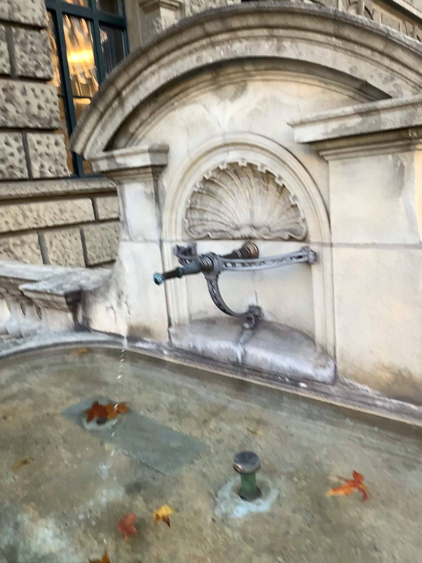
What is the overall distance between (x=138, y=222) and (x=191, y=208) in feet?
1.01

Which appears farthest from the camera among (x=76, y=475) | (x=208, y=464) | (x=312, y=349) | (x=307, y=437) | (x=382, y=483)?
(x=208, y=464)

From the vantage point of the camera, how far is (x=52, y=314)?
2.96 meters

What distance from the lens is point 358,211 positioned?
5.25 feet

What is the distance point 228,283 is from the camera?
223 cm

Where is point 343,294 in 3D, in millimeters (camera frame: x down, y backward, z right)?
(71, -1718, 489)

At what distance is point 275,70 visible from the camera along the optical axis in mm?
1736

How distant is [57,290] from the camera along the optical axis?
2.88 metres

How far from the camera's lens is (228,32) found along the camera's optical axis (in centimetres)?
168

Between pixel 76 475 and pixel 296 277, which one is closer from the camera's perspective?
pixel 76 475

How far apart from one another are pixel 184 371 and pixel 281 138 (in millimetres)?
1260

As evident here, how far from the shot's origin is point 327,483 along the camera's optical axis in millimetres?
1386

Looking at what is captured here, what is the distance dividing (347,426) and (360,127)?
3.59 ft

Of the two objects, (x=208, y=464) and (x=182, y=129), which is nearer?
(x=182, y=129)

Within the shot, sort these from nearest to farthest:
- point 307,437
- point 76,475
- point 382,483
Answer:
point 382,483, point 76,475, point 307,437

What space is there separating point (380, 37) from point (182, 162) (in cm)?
103

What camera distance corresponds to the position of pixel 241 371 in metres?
2.11

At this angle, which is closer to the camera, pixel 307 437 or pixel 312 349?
pixel 307 437

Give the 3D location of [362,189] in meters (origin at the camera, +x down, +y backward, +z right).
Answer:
(-0.29, -1.57, 0.51)

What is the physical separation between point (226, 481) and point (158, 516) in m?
0.31

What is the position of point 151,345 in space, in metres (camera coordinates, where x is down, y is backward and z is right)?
(0.37, -2.48, -0.31)

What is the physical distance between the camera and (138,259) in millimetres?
2422

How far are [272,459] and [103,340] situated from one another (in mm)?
1425
